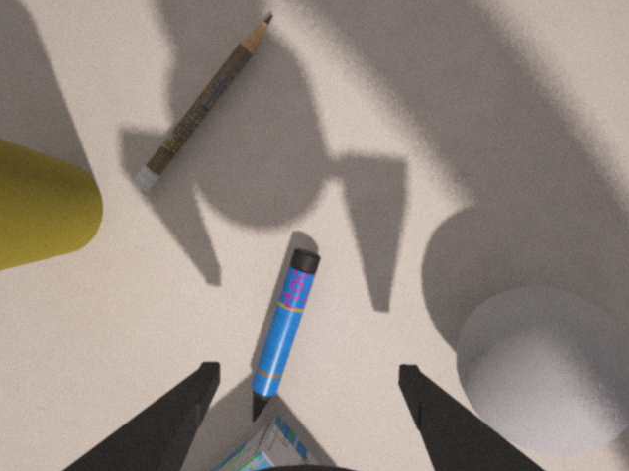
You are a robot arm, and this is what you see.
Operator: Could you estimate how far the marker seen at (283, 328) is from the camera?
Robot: About 20.3 centimetres
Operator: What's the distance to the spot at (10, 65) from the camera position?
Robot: About 23.7 centimetres
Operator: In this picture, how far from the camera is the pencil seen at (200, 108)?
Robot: About 21.0 centimetres
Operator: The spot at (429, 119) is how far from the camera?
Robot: About 20.3 centimetres
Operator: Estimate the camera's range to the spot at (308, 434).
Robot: About 21.8 centimetres
